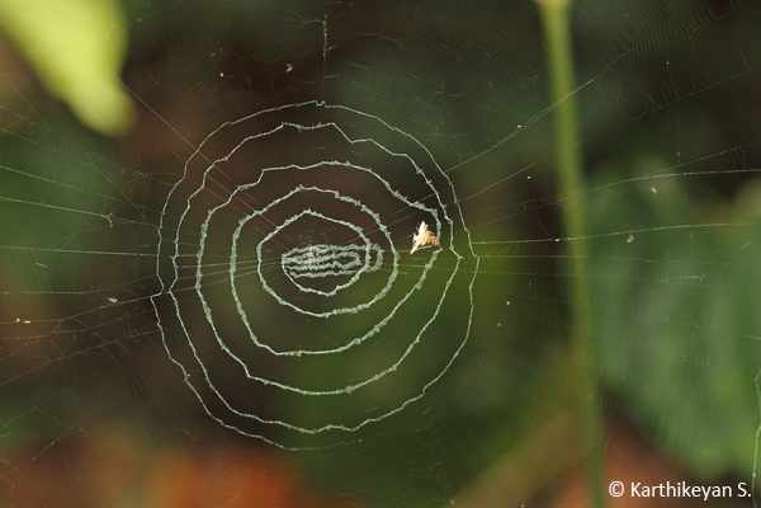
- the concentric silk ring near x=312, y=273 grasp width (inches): 3.1
